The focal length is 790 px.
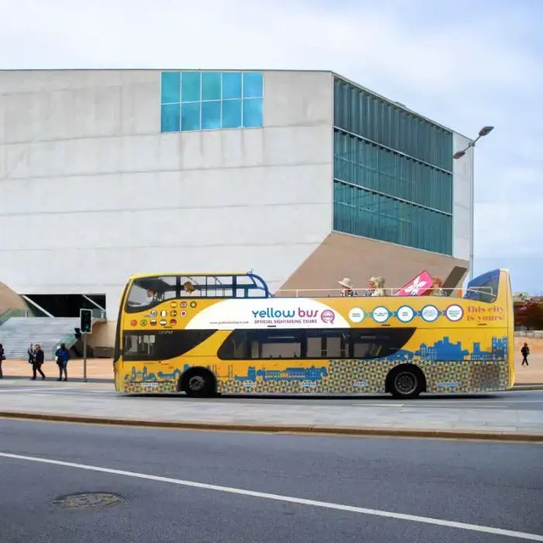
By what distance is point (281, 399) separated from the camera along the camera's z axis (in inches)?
919

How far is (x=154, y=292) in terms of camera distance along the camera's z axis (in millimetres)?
23516

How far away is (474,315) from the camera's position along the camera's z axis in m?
22.3

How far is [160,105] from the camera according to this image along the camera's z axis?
182ft

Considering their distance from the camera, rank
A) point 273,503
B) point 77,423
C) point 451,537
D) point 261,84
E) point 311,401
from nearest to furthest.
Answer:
point 451,537 → point 273,503 → point 77,423 → point 311,401 → point 261,84

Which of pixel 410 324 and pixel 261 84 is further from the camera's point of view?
pixel 261 84

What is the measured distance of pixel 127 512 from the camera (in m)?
7.25

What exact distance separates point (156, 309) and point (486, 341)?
31.6 feet

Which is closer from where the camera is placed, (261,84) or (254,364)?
(254,364)

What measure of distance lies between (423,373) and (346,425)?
31.0 ft

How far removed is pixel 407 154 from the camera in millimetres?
59812

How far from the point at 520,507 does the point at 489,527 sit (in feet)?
2.81

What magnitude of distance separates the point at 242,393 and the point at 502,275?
9153 millimetres

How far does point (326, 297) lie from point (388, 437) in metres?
10.8

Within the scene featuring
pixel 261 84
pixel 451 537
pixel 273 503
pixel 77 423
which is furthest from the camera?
pixel 261 84

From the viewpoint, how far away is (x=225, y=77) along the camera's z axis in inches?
2121

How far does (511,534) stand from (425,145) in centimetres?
5772

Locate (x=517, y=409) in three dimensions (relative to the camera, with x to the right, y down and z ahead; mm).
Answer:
(5429, 3045, 17438)

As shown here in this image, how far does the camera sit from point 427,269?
62.0m

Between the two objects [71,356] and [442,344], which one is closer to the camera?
[442,344]

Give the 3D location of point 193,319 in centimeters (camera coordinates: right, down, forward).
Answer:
(-230, 141, 2330)

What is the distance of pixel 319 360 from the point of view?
22750mm

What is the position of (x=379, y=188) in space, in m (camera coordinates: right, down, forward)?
(7.86, -6.00, 57.25)
